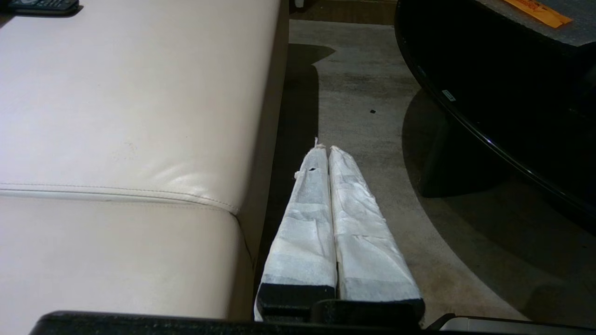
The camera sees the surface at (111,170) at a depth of 36.1 cm.
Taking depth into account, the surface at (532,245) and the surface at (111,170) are 93.5 cm apart.
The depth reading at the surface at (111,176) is 35.7 cm.
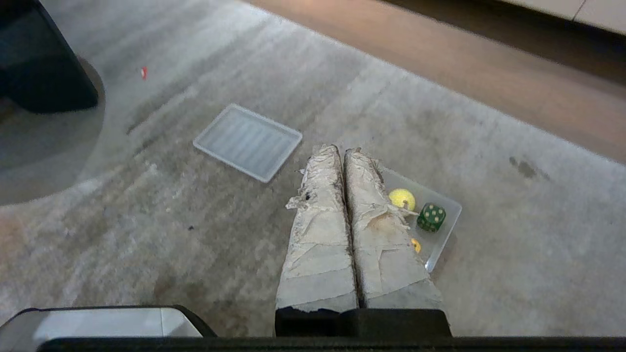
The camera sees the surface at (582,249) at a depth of 68.7 cm.
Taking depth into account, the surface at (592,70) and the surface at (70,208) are 156.6 cm apart.
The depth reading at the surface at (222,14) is 125.9 cm.
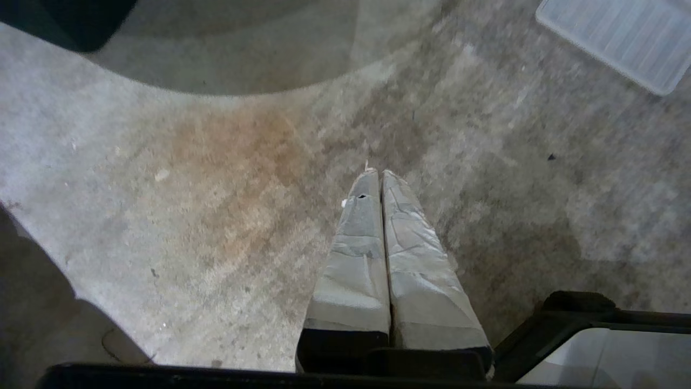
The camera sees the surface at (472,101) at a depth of 60.5 cm.
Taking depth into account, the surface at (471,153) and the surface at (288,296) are 39.5 cm apart.
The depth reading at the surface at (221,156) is 61.0 cm.
